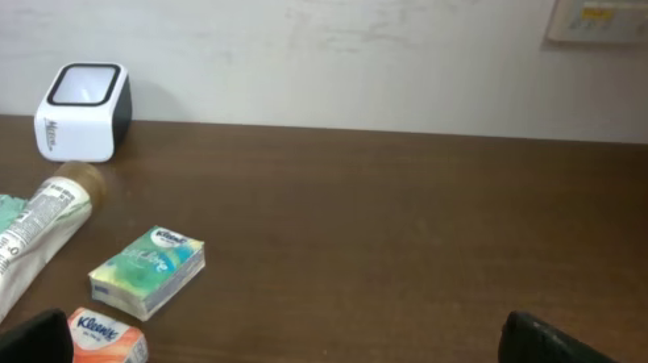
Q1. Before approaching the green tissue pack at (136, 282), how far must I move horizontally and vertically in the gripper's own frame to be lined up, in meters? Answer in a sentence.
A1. The in-plane displacement from the gripper axis to the green tissue pack at (136, 282) amounts to 0.104m to the left and 0.123m down.

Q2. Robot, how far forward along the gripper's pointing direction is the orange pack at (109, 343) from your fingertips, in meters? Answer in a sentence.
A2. The gripper's remaining advance to be level with the orange pack at (109, 343) is 0.124m.

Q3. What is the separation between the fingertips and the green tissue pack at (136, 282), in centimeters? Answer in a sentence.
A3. From the fingertips, the distance to the green tissue pack at (136, 282) comes to 23.7cm.

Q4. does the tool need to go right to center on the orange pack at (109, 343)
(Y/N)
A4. N

